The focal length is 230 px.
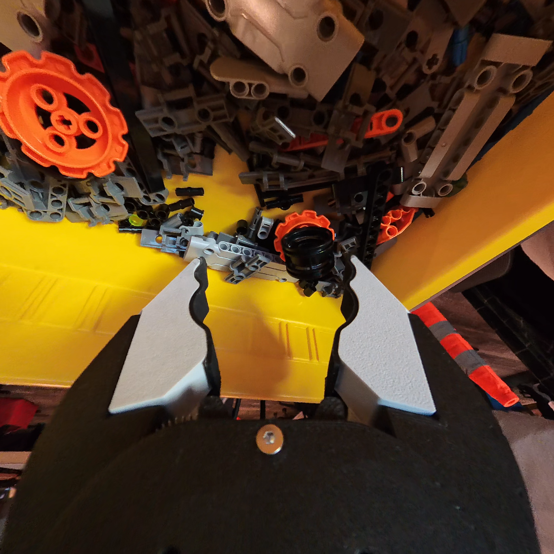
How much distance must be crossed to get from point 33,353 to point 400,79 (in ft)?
0.664

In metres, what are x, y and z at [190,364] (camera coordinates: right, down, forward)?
(-0.026, 0.026, 0.070)

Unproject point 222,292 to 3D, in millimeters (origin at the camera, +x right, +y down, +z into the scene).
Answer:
(-39, 11, 165)

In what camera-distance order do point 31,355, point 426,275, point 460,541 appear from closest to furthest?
point 460,541 → point 31,355 → point 426,275

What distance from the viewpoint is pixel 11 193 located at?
4.61 inches

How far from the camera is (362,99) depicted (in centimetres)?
9.6

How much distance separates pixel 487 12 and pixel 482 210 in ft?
0.266

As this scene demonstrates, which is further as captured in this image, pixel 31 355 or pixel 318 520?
pixel 31 355

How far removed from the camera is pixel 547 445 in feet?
0.563

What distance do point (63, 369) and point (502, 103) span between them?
0.232 meters

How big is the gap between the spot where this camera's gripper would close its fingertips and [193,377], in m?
0.099

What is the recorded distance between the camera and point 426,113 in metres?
0.112

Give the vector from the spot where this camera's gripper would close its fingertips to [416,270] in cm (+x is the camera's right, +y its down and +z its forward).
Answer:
(9.4, 1.0, 0.3)

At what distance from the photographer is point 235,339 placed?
6.02 inches

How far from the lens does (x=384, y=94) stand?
0.332 ft

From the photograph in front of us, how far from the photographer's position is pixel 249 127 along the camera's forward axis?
0.108m

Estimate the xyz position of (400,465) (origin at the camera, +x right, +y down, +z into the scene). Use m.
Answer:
(0.025, 0.037, 0.046)

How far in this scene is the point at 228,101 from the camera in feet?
0.326

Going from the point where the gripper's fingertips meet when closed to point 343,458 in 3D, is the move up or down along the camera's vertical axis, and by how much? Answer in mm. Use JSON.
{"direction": "down", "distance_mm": 51}

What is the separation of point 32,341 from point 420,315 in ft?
3.510

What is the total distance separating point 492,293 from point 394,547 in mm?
679

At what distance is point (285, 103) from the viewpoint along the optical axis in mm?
100

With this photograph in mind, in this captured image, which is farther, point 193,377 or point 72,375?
point 72,375

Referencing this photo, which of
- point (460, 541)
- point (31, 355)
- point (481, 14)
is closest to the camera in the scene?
point (460, 541)

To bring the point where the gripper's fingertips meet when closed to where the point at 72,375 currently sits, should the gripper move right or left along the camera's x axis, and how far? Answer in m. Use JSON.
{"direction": "left", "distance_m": 0.095}

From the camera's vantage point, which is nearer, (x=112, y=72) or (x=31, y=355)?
(x=112, y=72)

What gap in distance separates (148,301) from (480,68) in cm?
19.4
